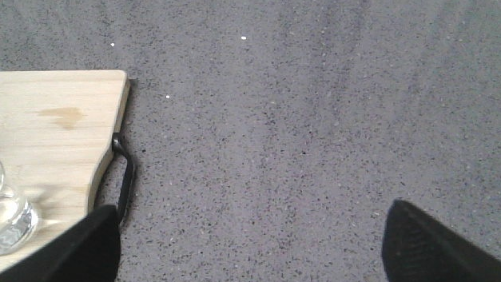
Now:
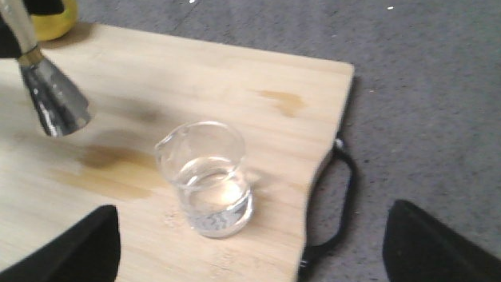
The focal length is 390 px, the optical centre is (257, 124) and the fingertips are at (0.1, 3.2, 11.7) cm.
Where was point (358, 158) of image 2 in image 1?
[137, 150]
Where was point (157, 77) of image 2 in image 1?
out of view
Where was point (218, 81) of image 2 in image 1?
out of view
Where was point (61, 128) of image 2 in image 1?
out of view
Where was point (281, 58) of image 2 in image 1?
[58, 76]
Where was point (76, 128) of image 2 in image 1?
out of view
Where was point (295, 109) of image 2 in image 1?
[74, 121]
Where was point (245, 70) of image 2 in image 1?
[23, 94]
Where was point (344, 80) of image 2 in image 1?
[119, 85]
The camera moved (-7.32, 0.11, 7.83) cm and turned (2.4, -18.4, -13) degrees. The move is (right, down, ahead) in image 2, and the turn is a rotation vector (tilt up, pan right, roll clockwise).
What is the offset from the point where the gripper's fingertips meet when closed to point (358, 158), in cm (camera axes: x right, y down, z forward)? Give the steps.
In image 1: (137, 150)
Lens distortion: small
Without the rotation = (137, 150) rotated by (-2.4, 18.4, 13) degrees = (260, 152)
Disparity in x = 260 - 358 = -98 px
Pixels from centre = 260 - 257 = 3 px
Depth = (focal length * move right - pixels from centre * move ahead) / disparity = (390 * (-7.32) - 3 * 7.83) / (-98) = (-2854.8 - 23.49) / (-98) = -2878.29 / (-98) = 29.4 cm
Right of the camera = (x - centre x) * depth / focal length = (358 - 257) * 29.4 / 390 = 7.6 cm
Down from the camera = (y - centre y) * depth / focal length = (158 - 124) * 29.4 / 390 = 2.6 cm
Offset = (right, down, depth) - fingertips = (7.6, 2.6, 29.4) - (0.1, 3.2, 11.7) = (7.5, -0.6, 17.7) cm
If I closed now, would that point be between the fingertips? no
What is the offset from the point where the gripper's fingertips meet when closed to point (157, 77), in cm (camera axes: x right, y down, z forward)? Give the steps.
In image 1: out of view, so can't triangulate
Depth: about 35.8 cm
Right of the camera = (x - centre x) * depth / focal length = (157 - 257) * 35.8 / 390 = -9.2 cm
Down from the camera = (y - centre y) * depth / focal length = (77 - 124) * 35.8 / 390 = -4.3 cm
Offset = (right, down, depth) - fingertips = (-9.2, -4.3, 35.8) - (0.1, 3.2, 11.7) = (-9.3, -7.5, 24.1) cm
If I closed now, would that point be between the fingertips? no
